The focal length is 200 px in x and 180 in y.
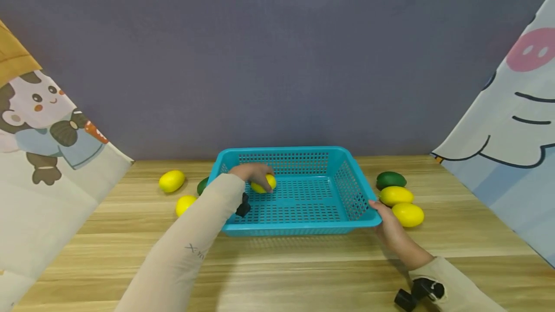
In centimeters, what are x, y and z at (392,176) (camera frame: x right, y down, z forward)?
(31.5, 6.2, 54.3)

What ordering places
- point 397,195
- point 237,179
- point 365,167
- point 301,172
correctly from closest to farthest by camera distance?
point 237,179 → point 397,195 → point 301,172 → point 365,167

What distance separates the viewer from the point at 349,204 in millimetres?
484

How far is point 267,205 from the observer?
20.46 inches

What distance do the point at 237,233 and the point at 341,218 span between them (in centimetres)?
24.8

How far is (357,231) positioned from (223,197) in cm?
31.5

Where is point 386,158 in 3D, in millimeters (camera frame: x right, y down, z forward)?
(393, 8, 715)

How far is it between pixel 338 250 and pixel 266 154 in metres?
0.309

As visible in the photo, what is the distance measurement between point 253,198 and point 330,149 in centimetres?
25.7

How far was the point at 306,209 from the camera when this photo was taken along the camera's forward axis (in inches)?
20.11

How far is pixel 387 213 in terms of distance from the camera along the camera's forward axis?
0.372 meters

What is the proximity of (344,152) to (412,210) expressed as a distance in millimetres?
207

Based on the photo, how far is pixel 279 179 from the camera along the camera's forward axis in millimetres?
593

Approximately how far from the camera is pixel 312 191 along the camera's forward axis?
559 millimetres

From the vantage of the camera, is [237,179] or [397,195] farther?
[397,195]

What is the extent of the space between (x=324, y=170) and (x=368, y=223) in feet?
0.745

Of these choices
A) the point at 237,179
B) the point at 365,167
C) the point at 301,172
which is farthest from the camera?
the point at 365,167

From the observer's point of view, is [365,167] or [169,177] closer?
[169,177]

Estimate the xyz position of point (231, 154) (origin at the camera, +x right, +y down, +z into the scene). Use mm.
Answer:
(-117, -4, 547)

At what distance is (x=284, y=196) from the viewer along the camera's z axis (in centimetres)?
54.5

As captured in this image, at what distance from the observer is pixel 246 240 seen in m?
0.445

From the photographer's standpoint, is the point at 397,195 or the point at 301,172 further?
the point at 301,172

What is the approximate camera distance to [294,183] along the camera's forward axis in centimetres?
58.3
